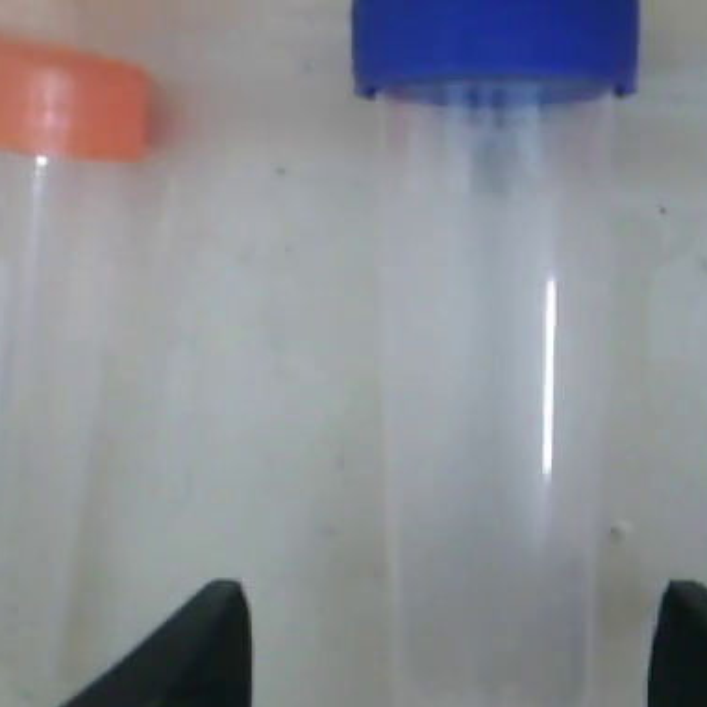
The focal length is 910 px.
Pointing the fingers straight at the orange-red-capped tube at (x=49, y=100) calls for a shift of 5.2 centimetres left and 6.7 centimetres up.
